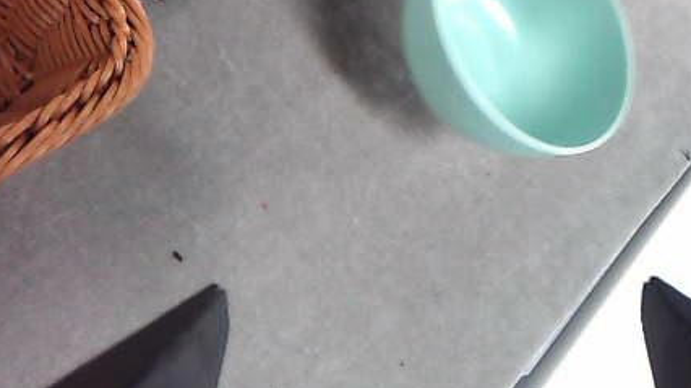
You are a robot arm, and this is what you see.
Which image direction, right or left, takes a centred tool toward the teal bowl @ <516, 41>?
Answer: Right
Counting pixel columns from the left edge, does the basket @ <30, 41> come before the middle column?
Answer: Yes
